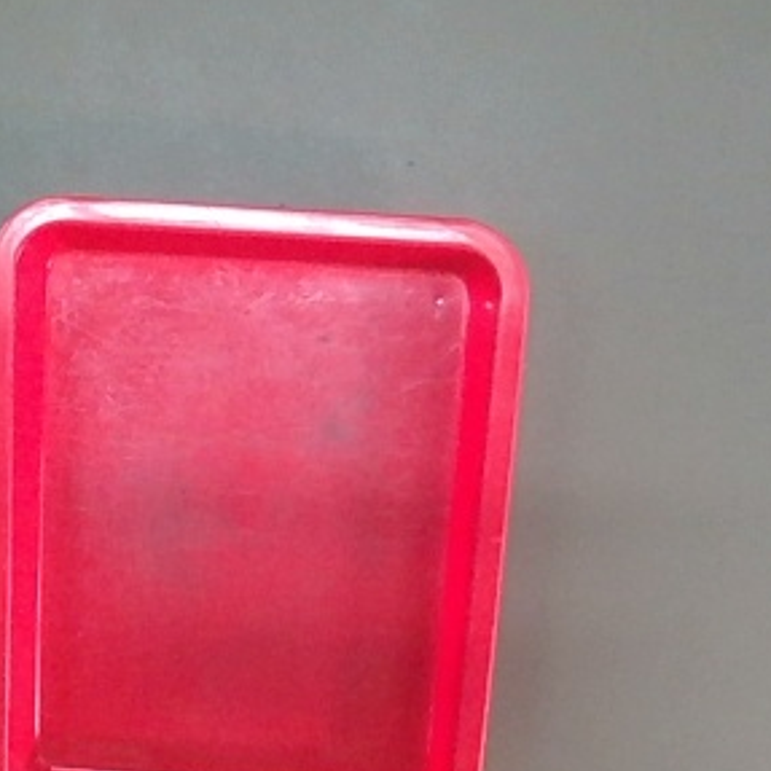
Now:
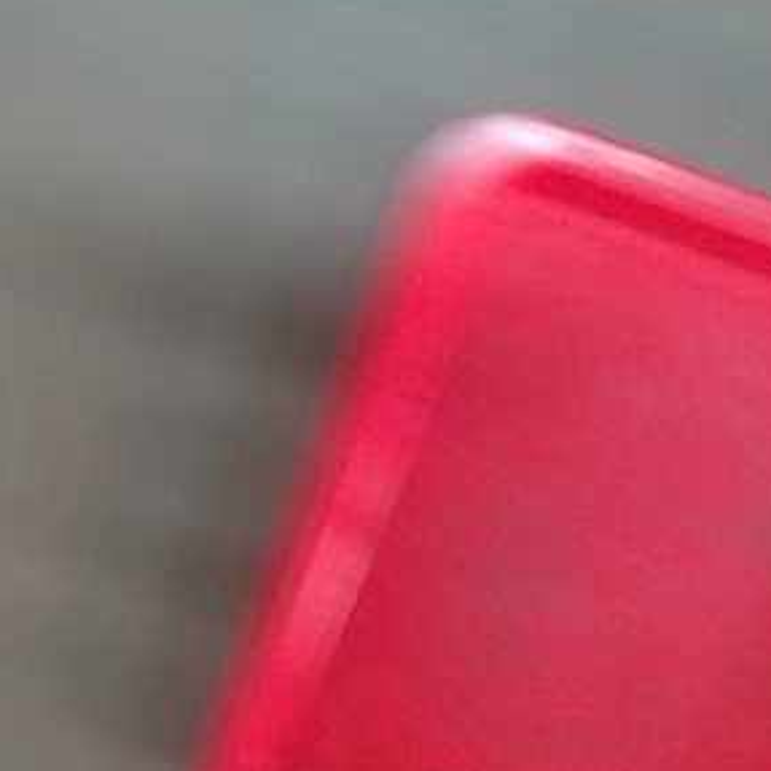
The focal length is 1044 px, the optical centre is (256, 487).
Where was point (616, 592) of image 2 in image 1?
[239, 509]
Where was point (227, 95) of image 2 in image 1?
out of view
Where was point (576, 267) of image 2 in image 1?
[121, 289]
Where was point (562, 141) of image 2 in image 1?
[76, 208]
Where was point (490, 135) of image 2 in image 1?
[16, 219]
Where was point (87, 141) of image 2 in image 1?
out of view
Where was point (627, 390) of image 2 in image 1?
[188, 362]
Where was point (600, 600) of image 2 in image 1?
[230, 519]
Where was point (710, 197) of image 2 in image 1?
[175, 217]
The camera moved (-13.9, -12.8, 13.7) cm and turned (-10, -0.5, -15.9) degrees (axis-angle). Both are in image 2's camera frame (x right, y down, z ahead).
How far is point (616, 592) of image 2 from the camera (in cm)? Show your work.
Match in image 1: (239, 509)
Lens distortion: small
Without the rotation = (239, 509) rotated by (10, 0.5, 15.9) degrees = (268, 324)
Disparity in x = 268 - 616 = -348 px
Pixels from centre = 268 - 256 = 12 px
Depth = (focal length × move right - pixels from centre × move ahead) / disparity = (1044 × (-13.9) - 12 × 13.7) / (-348) = (-14511.6 - 164.4) / (-348) = -14676 / (-348) = 42.2 cm
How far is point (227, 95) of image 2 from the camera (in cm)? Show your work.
Match in image 1: out of view, so can't triangulate
Depth ≈ 37.1 cm
